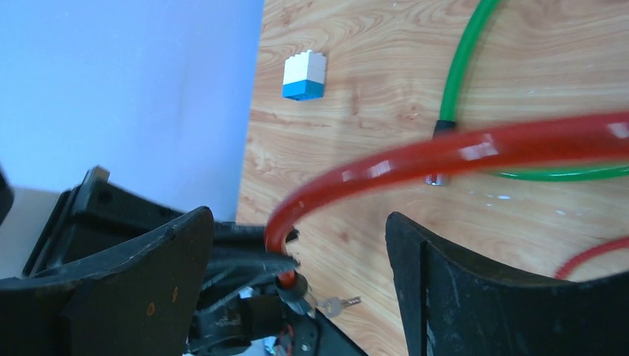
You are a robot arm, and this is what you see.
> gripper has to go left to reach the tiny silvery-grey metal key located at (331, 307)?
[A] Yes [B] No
B
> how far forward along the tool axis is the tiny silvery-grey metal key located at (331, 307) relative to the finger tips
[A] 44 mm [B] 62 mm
A
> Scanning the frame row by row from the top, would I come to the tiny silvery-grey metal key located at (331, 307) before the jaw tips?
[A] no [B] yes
A
